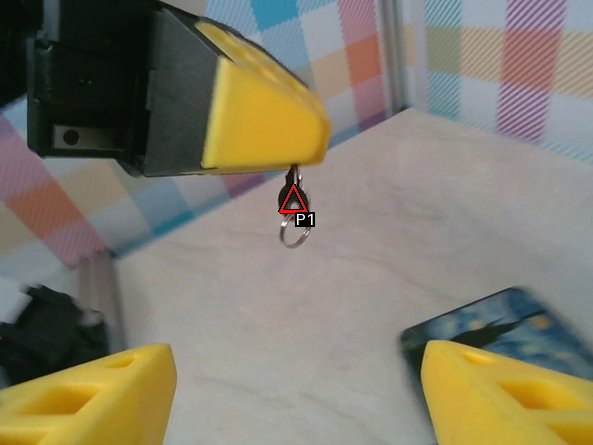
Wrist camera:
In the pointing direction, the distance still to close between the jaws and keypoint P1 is 55 mm.
